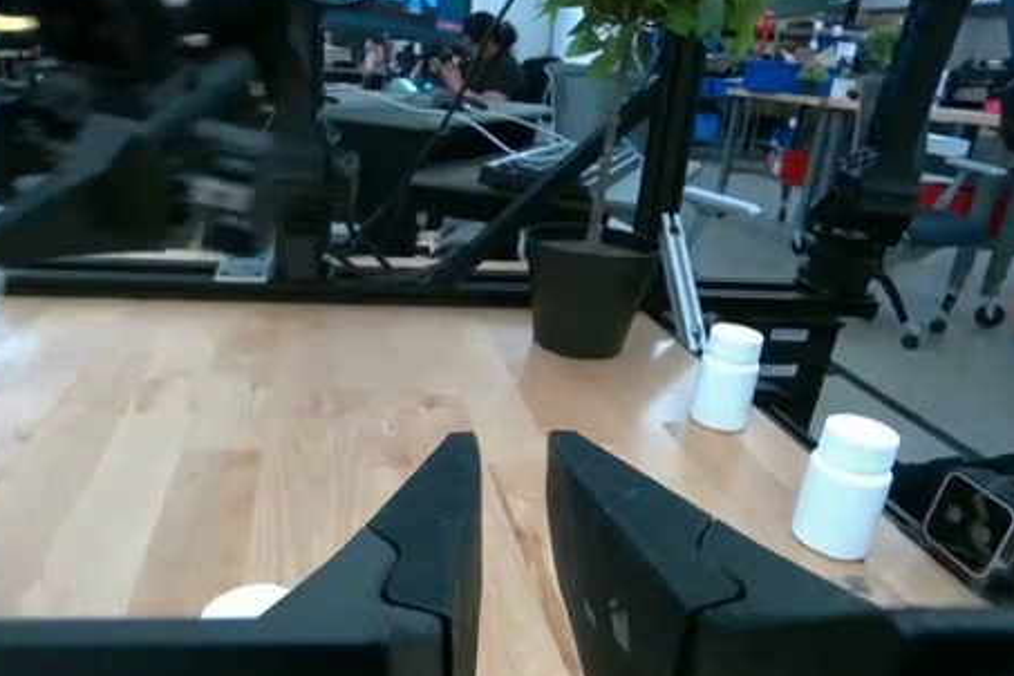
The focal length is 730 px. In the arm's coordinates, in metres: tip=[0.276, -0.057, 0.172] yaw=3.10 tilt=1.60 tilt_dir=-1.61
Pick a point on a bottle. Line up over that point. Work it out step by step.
Bottle: at (845, 491)
Going straight down, the gripper lands: below the image
Error right in the image ≈ 0.217 m
Error up in the image ≈ 0.239 m
Image right, in the arm's axes = (cos(yaw), sin(yaw)) = (cos(3.10), sin(3.10)) = (-0.999, 0.042)
Image up, in the arm's axes = (-sin(yaw), cos(yaw)) = (-0.042, -0.999)
Move = error right × image right + error up × image up = 0.217 × (-0.999, 0.042) + 0.239 × (-0.042, -0.999) = (-0.227, -0.230) m
Target = tip + move = (0.276, -0.057) + (-0.227, -0.230) = (0.049, -0.287) m
Distance to move = √((-0.227)² + (-0.230)²) = 0.323 m
Lined up before moving (within 0.02 m)? 0.323 ≥ 0.02, so no
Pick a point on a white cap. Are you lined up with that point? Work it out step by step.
White cap: at (860, 442)
Going straight down, the gripper lands: below the image
Error right in the image ≈ 0.219 m
Error up in the image ≈ 0.241 m
Image right, in the arm's axes = (cos(yaw), sin(yaw)) = (cos(3.10), sin(3.10)) = (-0.999, 0.042)
Image up, in the arm's axes = (-sin(yaw), cos(yaw)) = (-0.042, -0.999)
Move = error right × image right + error up × image up = 0.219 × (-0.999, 0.042) + 0.241 × (-0.042, -0.999) = (-0.229, -0.232) m
Target = tip + move = (0.276, -0.057) + (-0.229, -0.232) = (0.047, -0.289) m
Distance to move = √((-0.229)² + (-0.232)²) = 0.326 m
Lined up (within 0.02 m)? 0.326 ≥ 0.02, so no
